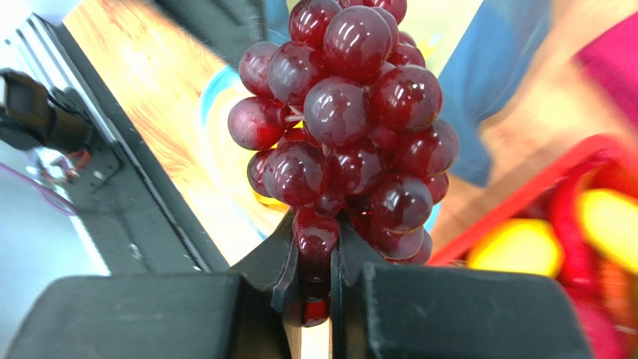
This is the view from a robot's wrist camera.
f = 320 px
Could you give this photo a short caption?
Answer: Gripper holding a bunch of red grapes
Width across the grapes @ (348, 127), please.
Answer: The width of the grapes @ (348, 127) is 1.9 cm.
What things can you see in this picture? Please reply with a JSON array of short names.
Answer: ["bunch of red grapes", "dark gripper fingers", "wooden tabletop", "light blue-rimmed dish", "blue cloth-like item", "red container with colorful items", "dark rail-like equipment"]
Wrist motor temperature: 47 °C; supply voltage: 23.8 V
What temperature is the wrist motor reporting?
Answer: 47 °C
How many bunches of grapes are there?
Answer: Just one bunch.
